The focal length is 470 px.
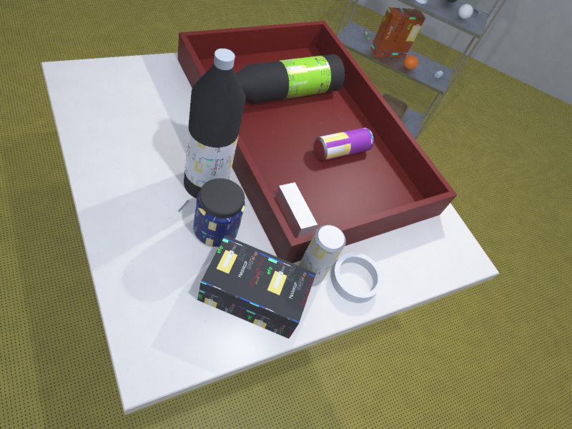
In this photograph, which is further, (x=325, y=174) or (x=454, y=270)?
(x=325, y=174)

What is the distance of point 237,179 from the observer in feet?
3.183

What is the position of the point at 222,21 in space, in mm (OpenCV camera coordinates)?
(-354, -1081, 2618)

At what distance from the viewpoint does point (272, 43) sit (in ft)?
3.987

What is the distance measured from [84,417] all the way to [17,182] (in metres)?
0.908

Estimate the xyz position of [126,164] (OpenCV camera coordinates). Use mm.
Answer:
(-316, -100, 928)

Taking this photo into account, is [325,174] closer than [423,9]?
Yes

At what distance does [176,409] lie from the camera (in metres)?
1.437

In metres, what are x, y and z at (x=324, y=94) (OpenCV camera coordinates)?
(0.097, -0.305, 1.187)

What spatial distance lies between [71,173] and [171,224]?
0.214m

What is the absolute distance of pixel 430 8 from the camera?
1.951 m

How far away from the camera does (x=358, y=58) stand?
8.907ft

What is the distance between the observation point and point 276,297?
76.0cm

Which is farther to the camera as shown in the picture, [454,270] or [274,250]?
[454,270]

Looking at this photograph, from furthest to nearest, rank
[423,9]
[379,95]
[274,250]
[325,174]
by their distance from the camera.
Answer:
[423,9] → [379,95] → [325,174] → [274,250]

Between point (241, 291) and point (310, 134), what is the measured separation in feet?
1.564

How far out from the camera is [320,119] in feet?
3.703

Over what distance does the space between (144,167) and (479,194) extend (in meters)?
1.836

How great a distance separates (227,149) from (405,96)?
79.63 inches

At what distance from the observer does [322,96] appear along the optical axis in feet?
3.872

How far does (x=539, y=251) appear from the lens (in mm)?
2169

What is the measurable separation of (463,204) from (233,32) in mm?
1520

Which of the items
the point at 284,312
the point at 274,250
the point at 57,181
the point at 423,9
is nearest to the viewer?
the point at 284,312
